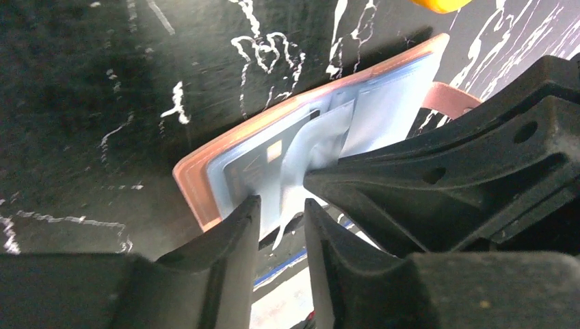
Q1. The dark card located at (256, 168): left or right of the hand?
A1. Easy: left.

